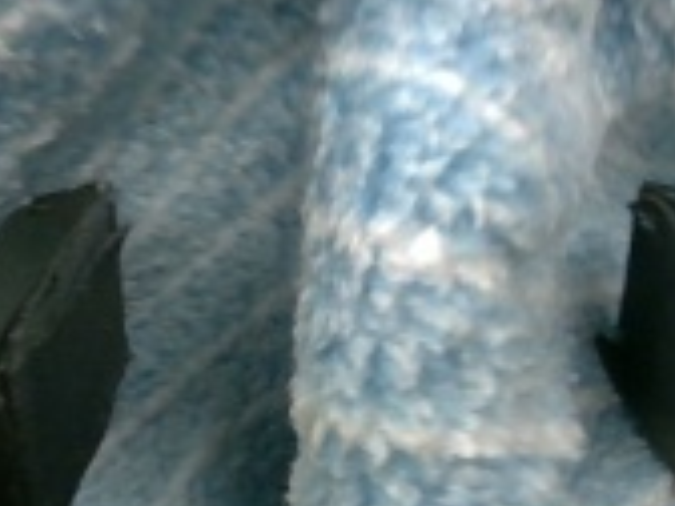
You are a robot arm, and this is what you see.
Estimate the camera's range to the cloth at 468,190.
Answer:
about 8.0 cm
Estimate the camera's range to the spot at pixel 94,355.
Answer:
about 9.2 cm
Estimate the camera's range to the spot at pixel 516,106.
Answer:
about 8.3 cm
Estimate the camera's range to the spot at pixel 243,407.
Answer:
about 12.5 cm
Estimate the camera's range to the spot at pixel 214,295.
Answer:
about 11.6 cm
